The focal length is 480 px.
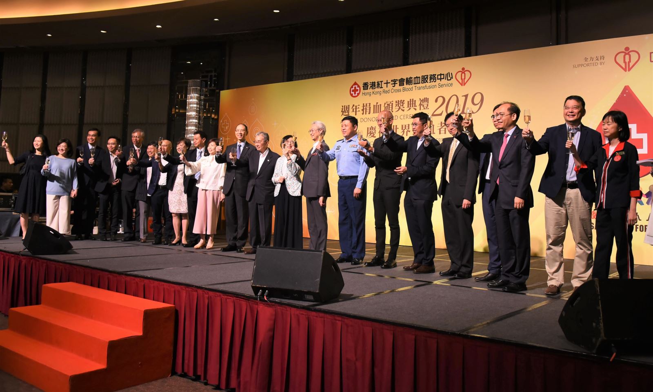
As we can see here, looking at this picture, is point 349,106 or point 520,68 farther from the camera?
point 349,106

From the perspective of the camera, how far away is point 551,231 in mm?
3453

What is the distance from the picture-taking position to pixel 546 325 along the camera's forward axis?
2.38 metres

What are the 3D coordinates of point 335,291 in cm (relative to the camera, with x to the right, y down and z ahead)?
(5, 56, 285)

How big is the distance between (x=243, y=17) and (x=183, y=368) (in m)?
6.62

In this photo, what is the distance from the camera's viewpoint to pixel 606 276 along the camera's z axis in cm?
321

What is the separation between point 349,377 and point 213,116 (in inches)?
317

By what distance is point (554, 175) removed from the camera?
11.2ft

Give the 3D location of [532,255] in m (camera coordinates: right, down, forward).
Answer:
(2.66, 0.77, 6.25)

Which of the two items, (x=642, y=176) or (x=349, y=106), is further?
(x=349, y=106)

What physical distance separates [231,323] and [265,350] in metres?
0.32

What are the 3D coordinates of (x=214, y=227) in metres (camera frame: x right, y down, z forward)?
(-1.33, 0.37, 5.73)

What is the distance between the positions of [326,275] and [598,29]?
5.83 m

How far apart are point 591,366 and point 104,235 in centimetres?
606

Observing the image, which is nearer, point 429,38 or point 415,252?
point 415,252

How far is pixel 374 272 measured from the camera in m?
4.14

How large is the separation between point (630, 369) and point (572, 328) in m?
0.28

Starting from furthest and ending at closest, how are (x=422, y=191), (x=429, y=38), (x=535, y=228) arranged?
(x=429, y=38), (x=535, y=228), (x=422, y=191)

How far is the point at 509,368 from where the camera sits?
6.67 feet

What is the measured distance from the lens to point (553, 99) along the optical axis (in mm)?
6098

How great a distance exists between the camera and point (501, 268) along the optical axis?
386cm

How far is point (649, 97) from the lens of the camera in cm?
546

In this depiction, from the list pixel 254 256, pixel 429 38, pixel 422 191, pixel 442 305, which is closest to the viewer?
pixel 442 305
